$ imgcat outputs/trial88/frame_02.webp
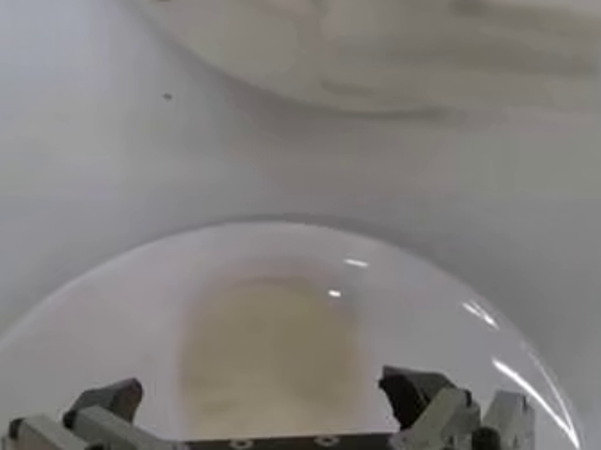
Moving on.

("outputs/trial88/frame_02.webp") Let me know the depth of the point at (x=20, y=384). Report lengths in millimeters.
225
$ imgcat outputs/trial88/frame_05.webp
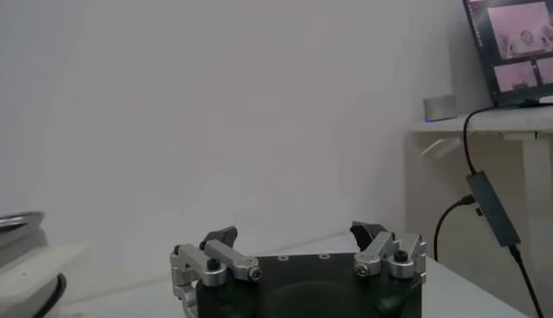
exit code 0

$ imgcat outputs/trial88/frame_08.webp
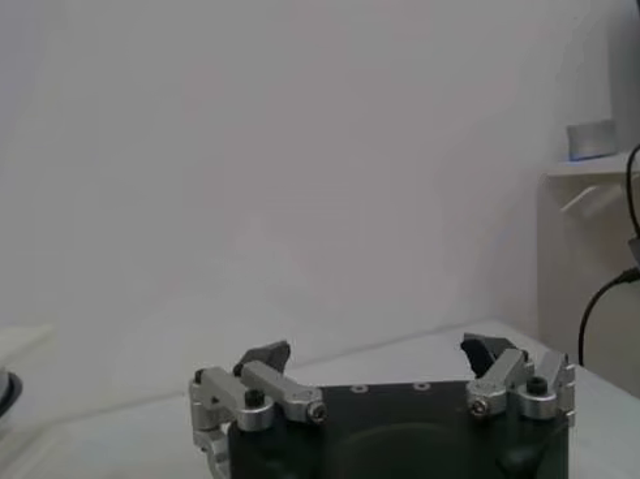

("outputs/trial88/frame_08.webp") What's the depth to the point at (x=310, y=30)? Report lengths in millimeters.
571
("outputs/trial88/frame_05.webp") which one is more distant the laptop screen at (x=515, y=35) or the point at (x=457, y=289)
laptop screen at (x=515, y=35)
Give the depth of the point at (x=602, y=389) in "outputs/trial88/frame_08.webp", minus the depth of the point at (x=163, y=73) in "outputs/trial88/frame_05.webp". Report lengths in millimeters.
-150
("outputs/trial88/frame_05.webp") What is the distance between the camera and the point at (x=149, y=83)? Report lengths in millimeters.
546
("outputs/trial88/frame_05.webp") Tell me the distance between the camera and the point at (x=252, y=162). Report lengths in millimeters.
601
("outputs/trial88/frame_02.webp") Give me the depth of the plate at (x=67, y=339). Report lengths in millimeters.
233
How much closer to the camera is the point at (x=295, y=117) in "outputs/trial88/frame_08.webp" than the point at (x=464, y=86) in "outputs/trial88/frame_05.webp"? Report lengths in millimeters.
96
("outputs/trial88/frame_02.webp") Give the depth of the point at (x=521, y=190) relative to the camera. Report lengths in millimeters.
322
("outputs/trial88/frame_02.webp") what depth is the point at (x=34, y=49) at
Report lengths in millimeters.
260
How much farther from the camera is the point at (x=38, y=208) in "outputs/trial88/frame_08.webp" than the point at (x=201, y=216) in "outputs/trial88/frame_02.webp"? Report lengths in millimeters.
292
